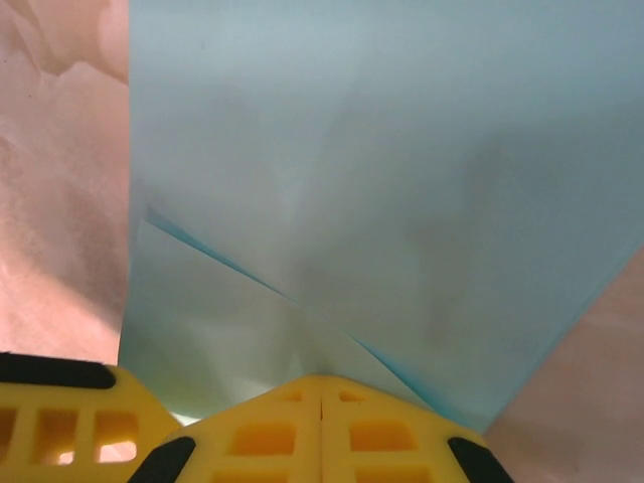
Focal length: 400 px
Less than 20 centimeters between the lens and the spot at pixel [183, 403]?
(A) Yes
(B) No
-> (A)
Less than 5 centimeters between the lens and the spot at pixel [99, 109]?
(A) No
(B) Yes
-> (A)
Less than 11 centimeters between the lens and the spot at pixel [381, 408]?
(A) No
(B) Yes
-> (B)
